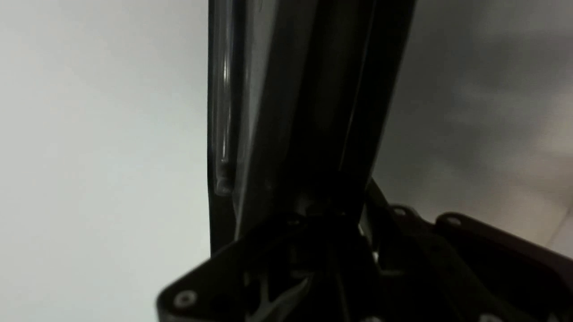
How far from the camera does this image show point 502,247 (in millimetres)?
105

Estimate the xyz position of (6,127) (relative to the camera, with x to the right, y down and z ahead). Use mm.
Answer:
(-328, -41, 382)

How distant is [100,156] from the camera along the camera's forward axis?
0.383 m

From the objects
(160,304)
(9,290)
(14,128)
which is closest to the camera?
(160,304)

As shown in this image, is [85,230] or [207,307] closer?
[207,307]

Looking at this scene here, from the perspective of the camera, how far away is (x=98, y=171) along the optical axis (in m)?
0.394

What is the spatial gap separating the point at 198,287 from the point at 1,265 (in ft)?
1.926

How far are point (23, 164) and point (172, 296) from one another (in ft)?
1.436

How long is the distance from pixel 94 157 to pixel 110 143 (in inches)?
1.28

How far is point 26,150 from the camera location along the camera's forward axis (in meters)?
0.394

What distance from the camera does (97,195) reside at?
1.353 feet

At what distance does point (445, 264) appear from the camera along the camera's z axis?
0.298 ft

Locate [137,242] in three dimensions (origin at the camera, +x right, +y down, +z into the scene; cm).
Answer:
(-20.4, 10.8, 44.2)

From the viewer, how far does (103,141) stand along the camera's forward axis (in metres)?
0.372

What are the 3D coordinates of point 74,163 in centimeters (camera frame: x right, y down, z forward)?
(-25.7, 0.1, 39.3)

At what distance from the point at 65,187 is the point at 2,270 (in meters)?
0.218

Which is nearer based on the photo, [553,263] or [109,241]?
[553,263]

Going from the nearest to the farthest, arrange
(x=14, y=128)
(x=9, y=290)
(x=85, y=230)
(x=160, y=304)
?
(x=160, y=304) → (x=14, y=128) → (x=85, y=230) → (x=9, y=290)

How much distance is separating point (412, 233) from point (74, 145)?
0.400 metres

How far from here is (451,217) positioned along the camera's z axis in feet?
0.396

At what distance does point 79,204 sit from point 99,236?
53 mm

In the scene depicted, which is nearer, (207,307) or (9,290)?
(207,307)

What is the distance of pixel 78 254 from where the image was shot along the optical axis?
46.5 centimetres
